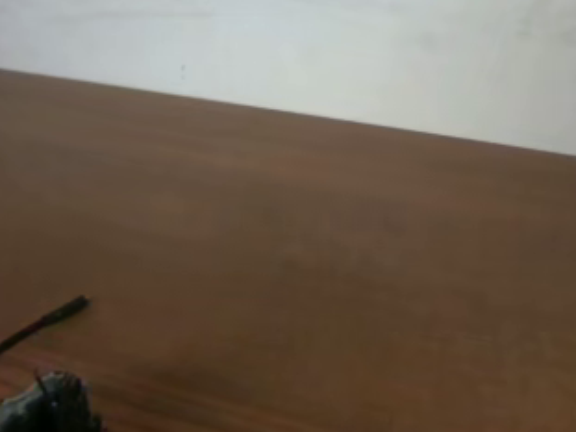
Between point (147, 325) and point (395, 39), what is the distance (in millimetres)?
373

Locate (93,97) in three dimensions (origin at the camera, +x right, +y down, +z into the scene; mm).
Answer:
(-209, -131, 694)

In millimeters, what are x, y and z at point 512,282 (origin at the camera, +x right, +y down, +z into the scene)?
(155, 47, 401)

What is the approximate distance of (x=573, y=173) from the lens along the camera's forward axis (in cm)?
54.8

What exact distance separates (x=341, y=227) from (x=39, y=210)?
0.229 m

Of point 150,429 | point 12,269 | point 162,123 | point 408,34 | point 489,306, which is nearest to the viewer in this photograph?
point 150,429

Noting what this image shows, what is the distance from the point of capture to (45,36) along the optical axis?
28.59 inches

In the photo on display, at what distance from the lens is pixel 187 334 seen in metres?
0.367

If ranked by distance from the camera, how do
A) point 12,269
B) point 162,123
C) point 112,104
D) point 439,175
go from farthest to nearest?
point 112,104
point 162,123
point 439,175
point 12,269

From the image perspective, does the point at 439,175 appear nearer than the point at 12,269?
No

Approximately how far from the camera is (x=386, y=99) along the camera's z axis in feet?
2.042

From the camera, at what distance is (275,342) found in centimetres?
35.8

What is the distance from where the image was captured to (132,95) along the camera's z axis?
2.304ft

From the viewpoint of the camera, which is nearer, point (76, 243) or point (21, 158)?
point (76, 243)

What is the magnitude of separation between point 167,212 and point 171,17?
0.273 meters

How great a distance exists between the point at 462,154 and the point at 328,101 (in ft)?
0.518

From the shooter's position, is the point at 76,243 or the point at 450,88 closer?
the point at 76,243

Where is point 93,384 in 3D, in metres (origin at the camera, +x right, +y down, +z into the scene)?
(-0.099, 0.087, 0.336)

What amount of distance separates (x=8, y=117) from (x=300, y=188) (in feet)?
1.056

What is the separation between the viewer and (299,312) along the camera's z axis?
38.0 cm

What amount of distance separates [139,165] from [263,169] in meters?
0.108

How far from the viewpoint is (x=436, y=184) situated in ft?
1.733

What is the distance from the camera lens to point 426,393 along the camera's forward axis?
1.048 feet
